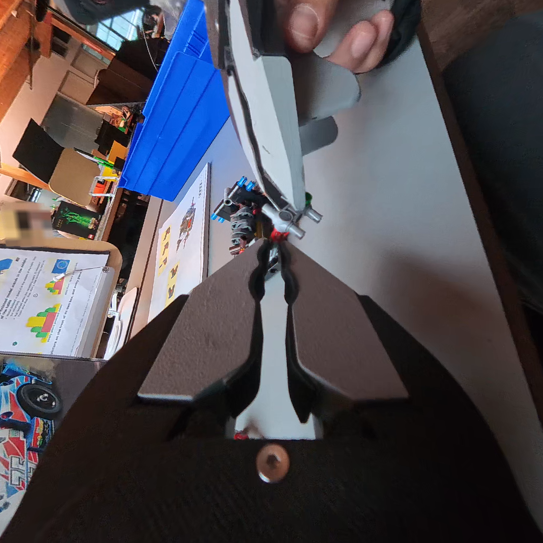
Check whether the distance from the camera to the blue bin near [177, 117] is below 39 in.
yes
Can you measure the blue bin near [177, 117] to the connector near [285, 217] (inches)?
15.6
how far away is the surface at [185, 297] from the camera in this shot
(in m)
0.095
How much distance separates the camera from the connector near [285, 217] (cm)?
13.5
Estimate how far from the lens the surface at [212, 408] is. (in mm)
67
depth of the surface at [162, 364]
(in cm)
7.3
